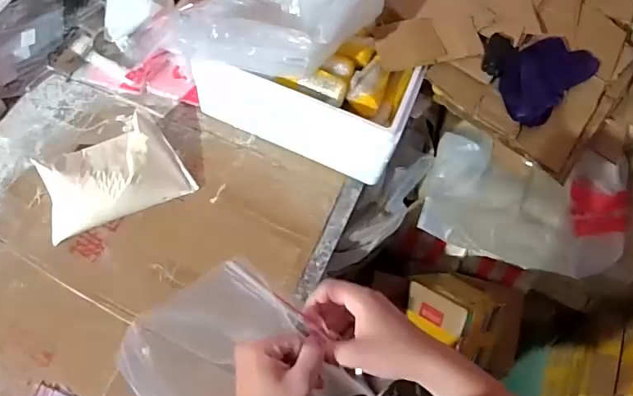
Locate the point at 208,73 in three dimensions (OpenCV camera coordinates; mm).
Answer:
(-218, -257, 998)

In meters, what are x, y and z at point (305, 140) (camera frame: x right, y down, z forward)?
(-0.023, -0.120, 1.056)

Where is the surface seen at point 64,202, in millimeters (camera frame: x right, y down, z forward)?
(-530, 12, 972)

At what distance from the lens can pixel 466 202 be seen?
109.8cm

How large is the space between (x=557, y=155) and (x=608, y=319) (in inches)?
34.92

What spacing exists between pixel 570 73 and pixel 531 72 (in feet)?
0.376

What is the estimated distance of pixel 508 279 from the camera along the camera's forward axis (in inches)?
56.39

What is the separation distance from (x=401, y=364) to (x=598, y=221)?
0.865m

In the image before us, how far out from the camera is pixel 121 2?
1108mm

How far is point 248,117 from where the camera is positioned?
1078 mm

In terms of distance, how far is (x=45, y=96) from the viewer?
1.129 meters

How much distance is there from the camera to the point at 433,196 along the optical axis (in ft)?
3.749

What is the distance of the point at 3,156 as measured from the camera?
104.9cm

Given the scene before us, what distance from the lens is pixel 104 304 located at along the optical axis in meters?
0.899

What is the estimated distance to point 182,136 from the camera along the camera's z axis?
1.118 metres
